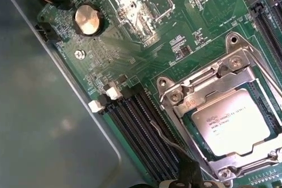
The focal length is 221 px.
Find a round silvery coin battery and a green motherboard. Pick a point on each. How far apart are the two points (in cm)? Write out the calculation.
Round silvery coin battery: pixel (87, 19), depth ~ 15.4 cm
Green motherboard: pixel (209, 20), depth ~ 13.8 cm
Gap across the image ~ 8.3 cm
Depth gap = 15.4 - 13.8 = 1.6 cm
Total distance = sqrt(gap across the image**2 + depth gap**2) = sqrt(8.3**2 + 1.6**2) = 8.5 cm
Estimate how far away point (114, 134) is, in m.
0.185
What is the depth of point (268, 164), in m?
0.153
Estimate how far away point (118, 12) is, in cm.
15.2
